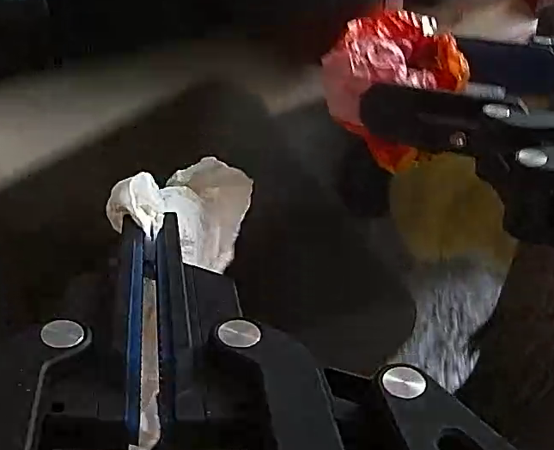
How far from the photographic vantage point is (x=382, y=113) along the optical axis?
158 millimetres

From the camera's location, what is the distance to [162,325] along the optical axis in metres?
0.089

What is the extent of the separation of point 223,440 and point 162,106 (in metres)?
0.230

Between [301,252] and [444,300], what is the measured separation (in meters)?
0.371

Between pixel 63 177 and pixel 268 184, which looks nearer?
pixel 63 177

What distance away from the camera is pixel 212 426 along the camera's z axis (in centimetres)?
7.3

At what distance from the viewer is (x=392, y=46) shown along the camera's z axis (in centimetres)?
17.4

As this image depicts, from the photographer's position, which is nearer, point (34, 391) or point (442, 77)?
point (34, 391)

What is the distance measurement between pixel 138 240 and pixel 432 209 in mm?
397

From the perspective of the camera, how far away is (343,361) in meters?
0.276

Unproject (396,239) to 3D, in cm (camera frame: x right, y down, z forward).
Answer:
(12.9, 1.9, 56.6)

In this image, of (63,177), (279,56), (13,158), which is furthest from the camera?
(279,56)

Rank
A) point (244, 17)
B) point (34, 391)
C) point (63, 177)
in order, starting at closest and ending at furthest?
point (34, 391)
point (63, 177)
point (244, 17)

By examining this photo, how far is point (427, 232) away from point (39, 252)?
1.171 ft

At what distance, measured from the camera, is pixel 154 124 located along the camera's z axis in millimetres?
271

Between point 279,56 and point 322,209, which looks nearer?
point 322,209

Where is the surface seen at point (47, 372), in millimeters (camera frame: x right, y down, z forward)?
(-31, 23, 70)

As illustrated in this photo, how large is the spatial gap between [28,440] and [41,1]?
302 mm

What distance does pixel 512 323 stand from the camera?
306 millimetres

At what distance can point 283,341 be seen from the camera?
0.083 meters

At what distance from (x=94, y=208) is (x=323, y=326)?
0.435ft

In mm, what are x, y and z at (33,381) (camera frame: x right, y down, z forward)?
(-32, 24, 67)

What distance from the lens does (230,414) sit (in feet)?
0.242
